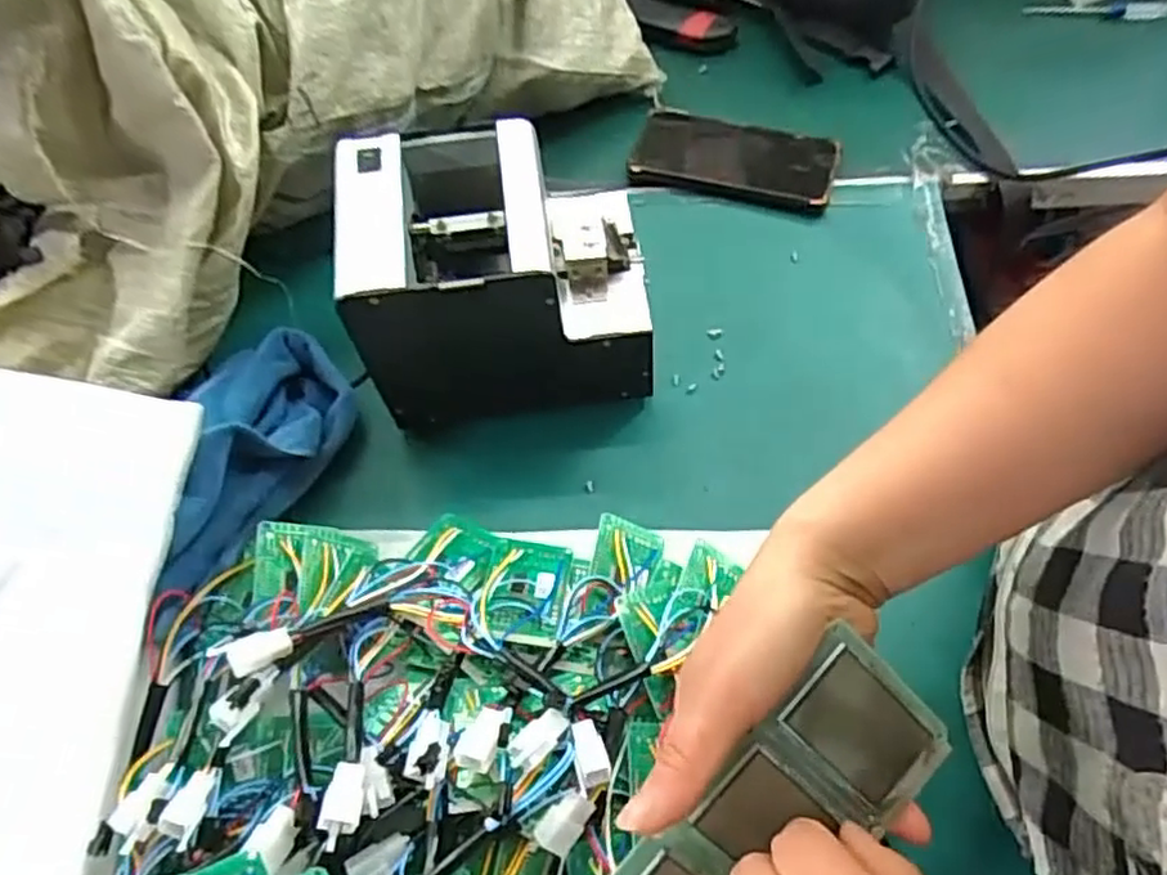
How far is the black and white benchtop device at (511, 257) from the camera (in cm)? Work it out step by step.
Edges: (332, 271), (645, 271)
True span parallel to the image plane ≈ 20.9 cm
Span in pixels = 645 - 332 = 313 px
Focal length ≈ 830 px
Depth = focal length * true span / span in pixels = 830 * 20.9 / 313 = 55.4 cm
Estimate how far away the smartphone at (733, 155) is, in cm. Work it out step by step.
Edges: (633, 145), (833, 181)
True span parallel to the image plane ≈ 17.1 cm
Span in pixels = sqrt((833 - 633)^2 + (181 - 145)^2) = 203 px
Depth = focal length * true span / span in pixels = 830 * 17.1 / 203 = 69.9 cm
